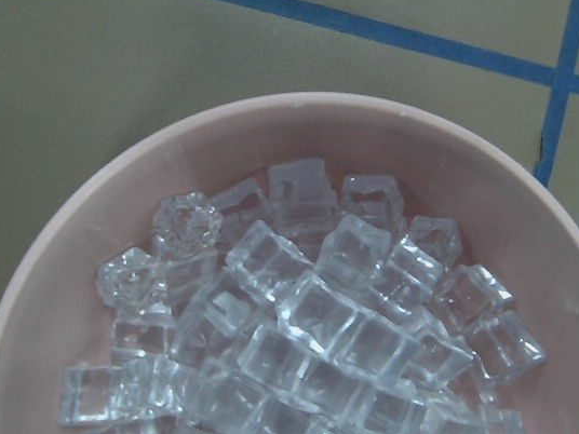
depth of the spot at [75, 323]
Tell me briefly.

Approximately 18.0 centimetres.

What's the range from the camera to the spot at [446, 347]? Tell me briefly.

Roughly 19.6 centimetres.

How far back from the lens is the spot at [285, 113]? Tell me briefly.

It's 15.4 centimetres away.

